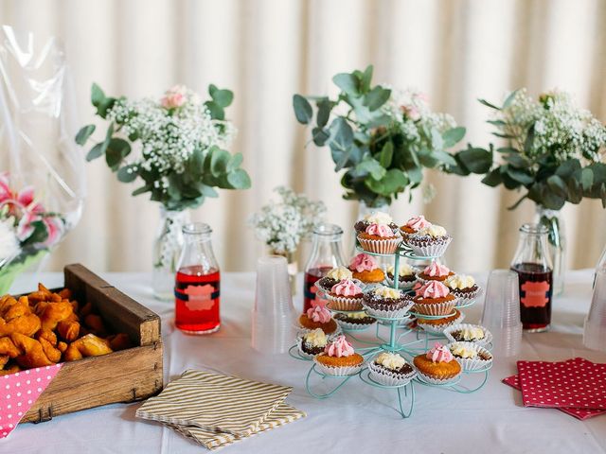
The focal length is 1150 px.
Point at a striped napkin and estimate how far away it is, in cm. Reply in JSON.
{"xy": [220, 407], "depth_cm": 146.1}
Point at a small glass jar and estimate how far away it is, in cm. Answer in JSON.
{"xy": [197, 283], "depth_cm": 172.8}
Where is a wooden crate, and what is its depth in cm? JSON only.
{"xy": [111, 366], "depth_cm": 145.3}
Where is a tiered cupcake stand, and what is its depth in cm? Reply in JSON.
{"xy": [401, 345], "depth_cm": 157.2}
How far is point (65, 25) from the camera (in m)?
2.41
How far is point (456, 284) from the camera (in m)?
1.53
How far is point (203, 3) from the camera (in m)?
2.42
